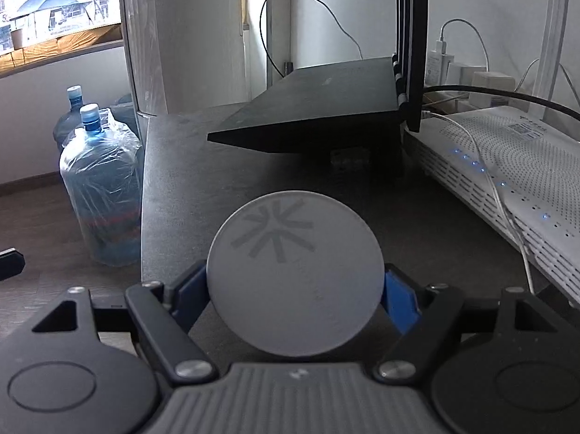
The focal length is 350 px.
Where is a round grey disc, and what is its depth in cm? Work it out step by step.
Location: (296, 271)
Edge pixels: (246, 341), (344, 205)
Size in pixels = √((344 - 246)² + (341 - 205)²) = 168 px
True size ≈ 6.1 cm
Distance from the camera = focal length · true size / size in pixels = 350 · 6.1 / 168 = 12.7 cm
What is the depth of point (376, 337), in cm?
14.6
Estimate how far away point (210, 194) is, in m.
0.259
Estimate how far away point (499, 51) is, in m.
0.396
